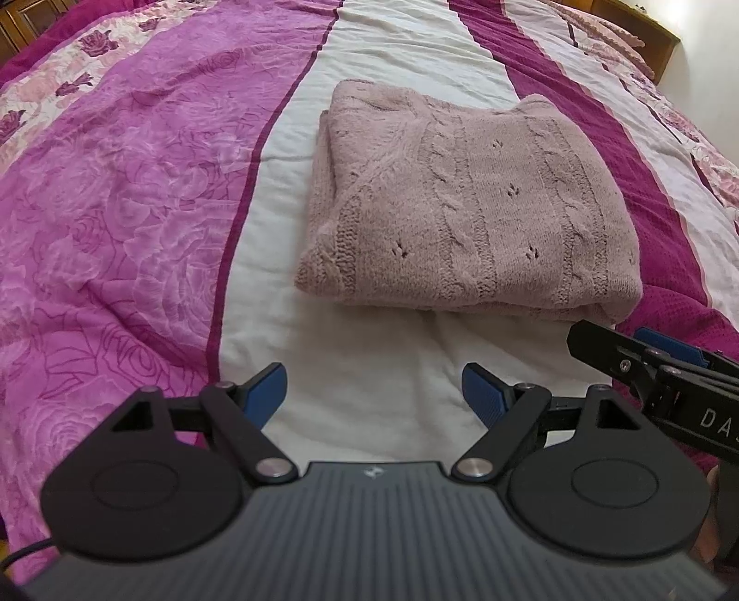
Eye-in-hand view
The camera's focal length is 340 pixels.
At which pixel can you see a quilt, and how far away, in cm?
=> [138, 194], 22.5 cm
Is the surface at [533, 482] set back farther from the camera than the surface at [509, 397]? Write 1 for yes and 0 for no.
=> 0
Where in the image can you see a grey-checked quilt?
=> I can't spot any grey-checked quilt.
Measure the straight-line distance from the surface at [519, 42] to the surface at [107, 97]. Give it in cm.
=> 81.5 cm
